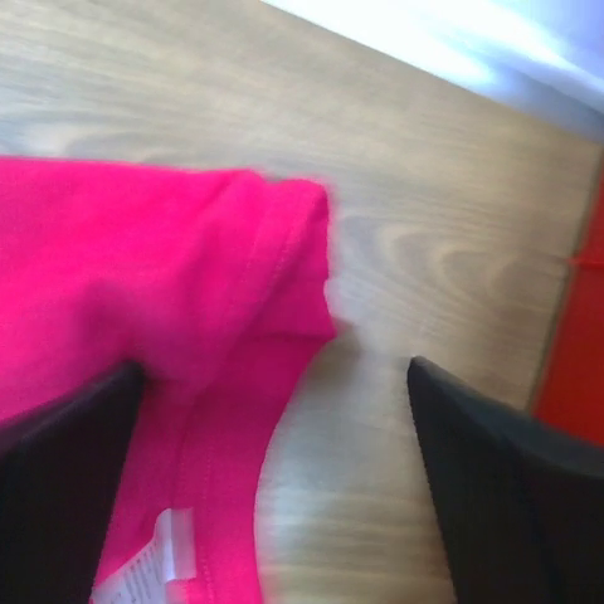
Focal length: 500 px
Query: Sideways adjustment for the magenta cloth @ 37,273? In millimeters, please. A rough figure will do.
Result: left by 63 mm
Query: Looking at the gripper, is the small white label @ 165,560 off to its left or its right?
Result: left
